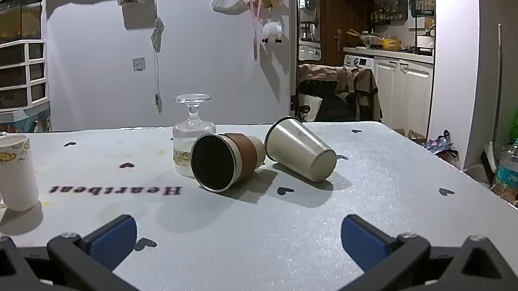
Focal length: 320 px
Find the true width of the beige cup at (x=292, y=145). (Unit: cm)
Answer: approx. 6.6 cm
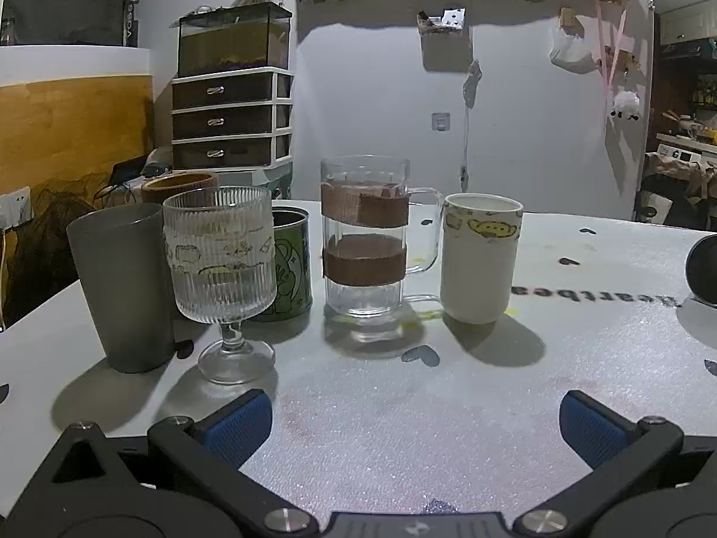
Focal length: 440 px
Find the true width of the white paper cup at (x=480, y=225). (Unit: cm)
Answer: approx. 5.8 cm
